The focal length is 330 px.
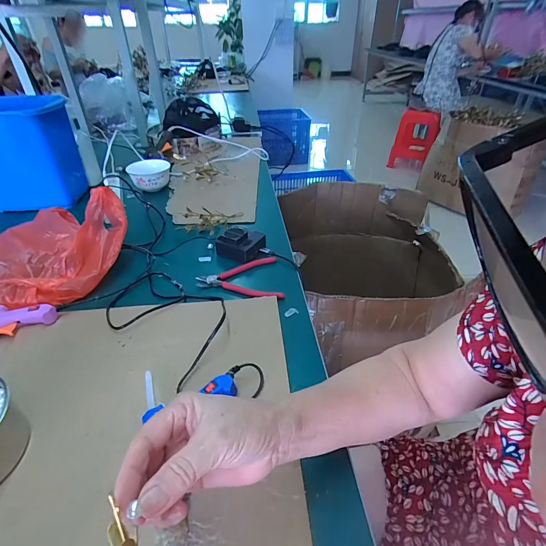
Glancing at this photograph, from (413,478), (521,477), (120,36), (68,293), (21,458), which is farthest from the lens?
(120,36)

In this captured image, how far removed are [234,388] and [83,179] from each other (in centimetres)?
84.5

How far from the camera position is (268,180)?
45.82 inches

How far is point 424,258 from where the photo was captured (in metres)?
1.064

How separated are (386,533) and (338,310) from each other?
1.032 feet

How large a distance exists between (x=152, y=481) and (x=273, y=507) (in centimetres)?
15.6

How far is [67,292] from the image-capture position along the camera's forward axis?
0.550 m

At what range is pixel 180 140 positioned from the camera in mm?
1167

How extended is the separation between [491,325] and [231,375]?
0.268 metres

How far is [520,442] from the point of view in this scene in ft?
0.745

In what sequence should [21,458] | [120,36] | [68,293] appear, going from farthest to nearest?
[120,36] > [68,293] > [21,458]

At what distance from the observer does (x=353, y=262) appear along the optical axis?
1190 mm

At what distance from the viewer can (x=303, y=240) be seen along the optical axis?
3.756ft

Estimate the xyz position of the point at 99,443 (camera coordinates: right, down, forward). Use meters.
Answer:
(-0.192, 0.189, 0.368)

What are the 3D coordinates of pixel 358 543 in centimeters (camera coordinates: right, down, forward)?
(7.6, 24.1, 29.6)

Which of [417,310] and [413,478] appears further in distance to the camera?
[417,310]

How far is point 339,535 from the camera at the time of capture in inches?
11.73

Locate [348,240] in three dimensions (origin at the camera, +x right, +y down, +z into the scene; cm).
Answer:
(25.8, -11.3, 113.8)

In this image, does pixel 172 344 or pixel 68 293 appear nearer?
pixel 172 344

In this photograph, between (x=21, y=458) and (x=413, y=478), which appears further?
(x=413, y=478)

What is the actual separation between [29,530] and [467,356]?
425 mm

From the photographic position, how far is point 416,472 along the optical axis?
0.416 meters

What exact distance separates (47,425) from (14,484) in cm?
6.2
